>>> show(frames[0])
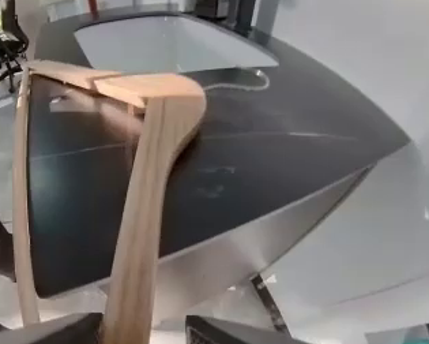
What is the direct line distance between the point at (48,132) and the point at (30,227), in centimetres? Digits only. 9.0
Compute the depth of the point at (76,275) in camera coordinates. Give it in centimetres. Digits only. 7.5
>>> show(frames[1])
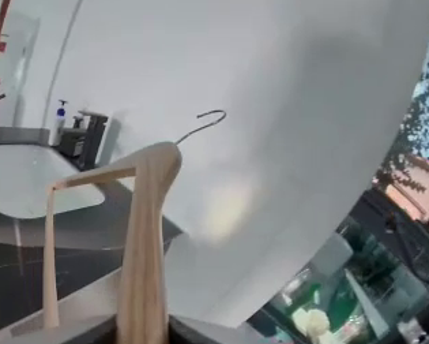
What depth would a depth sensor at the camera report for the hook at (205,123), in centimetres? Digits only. 54.0
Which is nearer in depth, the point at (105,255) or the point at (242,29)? point at (105,255)
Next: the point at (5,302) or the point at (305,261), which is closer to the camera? point at (5,302)
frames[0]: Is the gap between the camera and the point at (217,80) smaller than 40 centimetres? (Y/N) Y
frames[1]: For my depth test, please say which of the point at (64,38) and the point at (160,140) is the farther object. point at (64,38)
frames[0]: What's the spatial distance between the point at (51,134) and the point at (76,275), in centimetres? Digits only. 11.8
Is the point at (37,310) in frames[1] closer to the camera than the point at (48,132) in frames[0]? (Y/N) N
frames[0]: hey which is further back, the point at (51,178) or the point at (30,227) point at (51,178)
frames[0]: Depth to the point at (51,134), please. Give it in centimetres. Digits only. 13.1
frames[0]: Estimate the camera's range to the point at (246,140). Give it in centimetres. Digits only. 17.8
